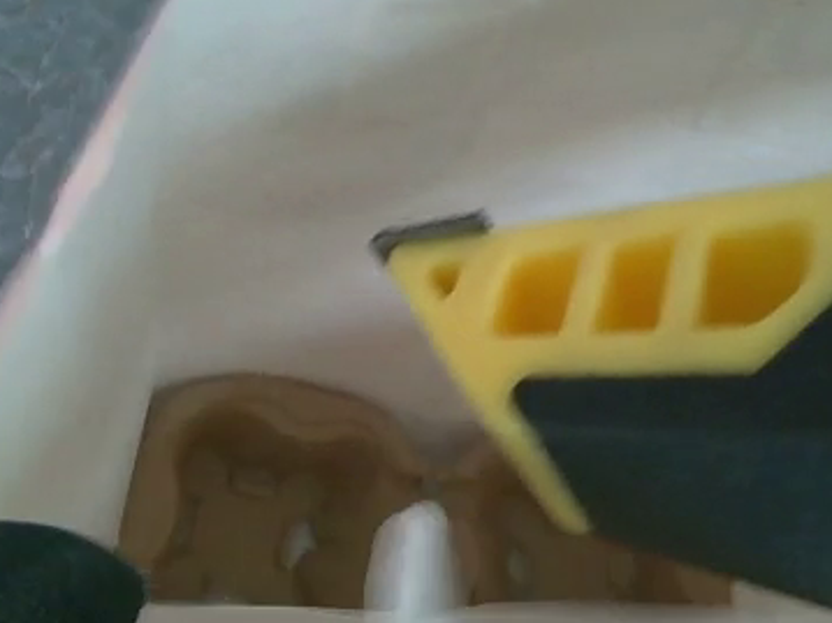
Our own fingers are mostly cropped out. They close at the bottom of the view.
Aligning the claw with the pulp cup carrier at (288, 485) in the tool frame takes 7.2cm left and 14.2cm down.
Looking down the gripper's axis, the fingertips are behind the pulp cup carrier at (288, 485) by 19.7cm.
